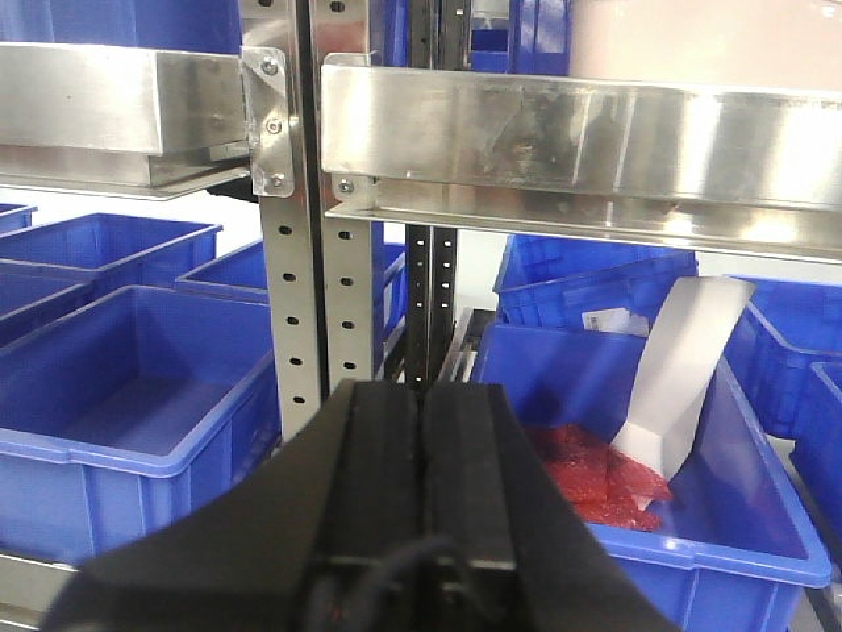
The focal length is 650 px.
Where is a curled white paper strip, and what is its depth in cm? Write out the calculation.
Position in the image: (684, 357)
Edges: (642, 463), (715, 277)
Size in pixels = √((715 − 642)² + (463 − 277)²) = 200 px
True size ≈ 27.7 cm
Distance = focal length × true size / size in pixels = 650 × 27.7 / 200 = 90.0 cm
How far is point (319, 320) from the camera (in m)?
0.646
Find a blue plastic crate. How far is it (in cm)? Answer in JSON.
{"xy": [711, 556], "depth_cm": 58.8}
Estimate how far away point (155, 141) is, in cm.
43.6
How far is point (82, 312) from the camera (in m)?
1.034
